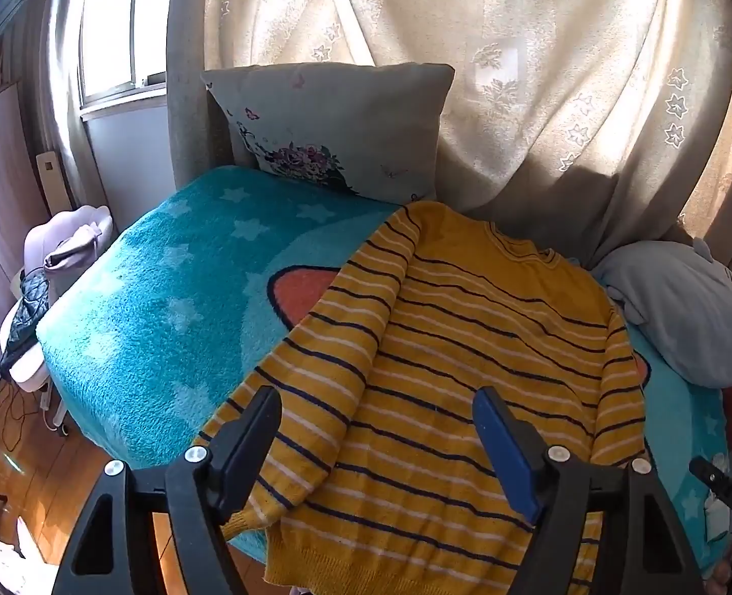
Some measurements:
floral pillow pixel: (338, 128)
